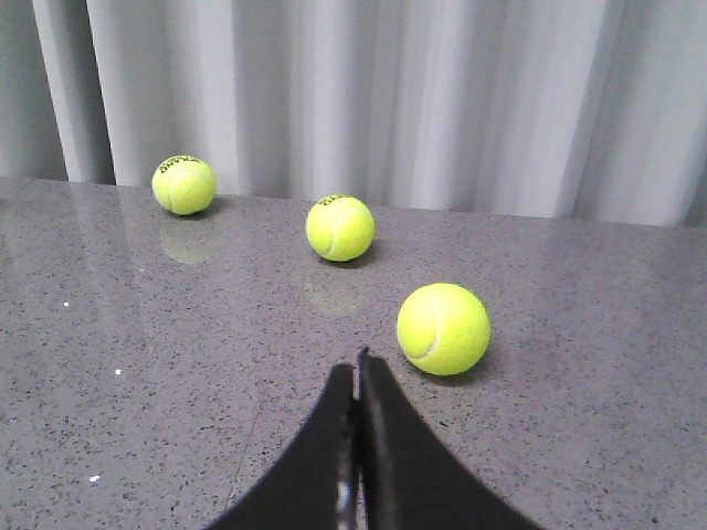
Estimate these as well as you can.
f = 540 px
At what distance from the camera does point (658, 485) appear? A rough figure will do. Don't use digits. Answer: Thirty-two centimetres.
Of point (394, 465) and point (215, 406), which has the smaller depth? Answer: Point (394, 465).
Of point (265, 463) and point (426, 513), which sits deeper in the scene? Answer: Point (265, 463).
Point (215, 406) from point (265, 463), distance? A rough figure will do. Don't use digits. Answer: Six centimetres.
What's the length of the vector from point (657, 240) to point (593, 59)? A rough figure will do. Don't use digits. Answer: Twenty-two centimetres.
